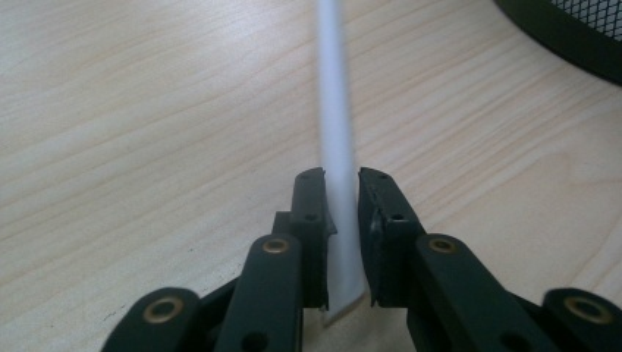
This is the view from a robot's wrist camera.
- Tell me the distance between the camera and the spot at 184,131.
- I'd say 13.1 centimetres.
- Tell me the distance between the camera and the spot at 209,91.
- Roughly 14.1 centimetres from the viewpoint.
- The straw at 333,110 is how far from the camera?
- Around 13.5 centimetres.
